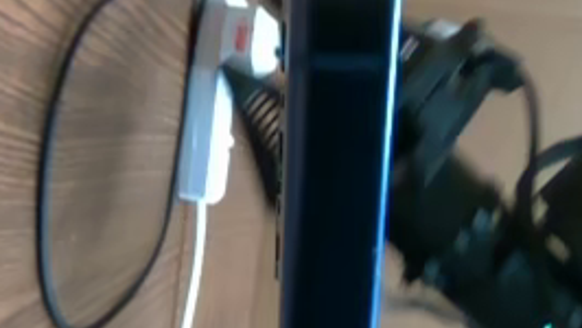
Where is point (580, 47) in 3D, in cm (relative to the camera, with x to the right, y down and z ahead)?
(37.8, -15.1, 94.0)

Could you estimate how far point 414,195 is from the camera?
12.18 inches

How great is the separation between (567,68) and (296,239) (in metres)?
0.955

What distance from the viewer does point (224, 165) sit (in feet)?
1.883

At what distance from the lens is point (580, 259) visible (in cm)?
31.3

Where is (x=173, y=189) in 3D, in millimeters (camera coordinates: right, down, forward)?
(-87, 19, 530)

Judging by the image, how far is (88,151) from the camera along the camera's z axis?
374 mm

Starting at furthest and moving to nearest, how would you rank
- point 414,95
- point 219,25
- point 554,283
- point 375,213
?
1. point 219,25
2. point 554,283
3. point 414,95
4. point 375,213

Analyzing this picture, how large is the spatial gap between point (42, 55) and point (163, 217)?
0.219 m

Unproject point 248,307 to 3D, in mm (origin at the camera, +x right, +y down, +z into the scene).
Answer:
(-57, 191, 933)

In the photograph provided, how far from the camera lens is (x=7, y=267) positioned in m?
0.301

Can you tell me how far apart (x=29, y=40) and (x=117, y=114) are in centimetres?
10.9

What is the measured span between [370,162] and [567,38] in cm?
95.9

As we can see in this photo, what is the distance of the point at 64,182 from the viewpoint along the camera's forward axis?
34.9 centimetres

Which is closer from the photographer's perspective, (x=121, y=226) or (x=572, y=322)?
(x=572, y=322)

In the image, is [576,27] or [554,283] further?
[576,27]

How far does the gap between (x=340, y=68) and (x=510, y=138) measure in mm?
934

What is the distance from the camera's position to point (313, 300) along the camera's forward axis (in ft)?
0.224

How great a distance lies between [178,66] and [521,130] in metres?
0.587

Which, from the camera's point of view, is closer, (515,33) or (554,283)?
(554,283)

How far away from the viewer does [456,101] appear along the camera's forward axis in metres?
0.313

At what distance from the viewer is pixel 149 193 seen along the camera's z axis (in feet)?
1.574

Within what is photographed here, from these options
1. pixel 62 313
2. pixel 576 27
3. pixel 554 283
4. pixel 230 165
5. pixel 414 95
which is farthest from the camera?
pixel 576 27
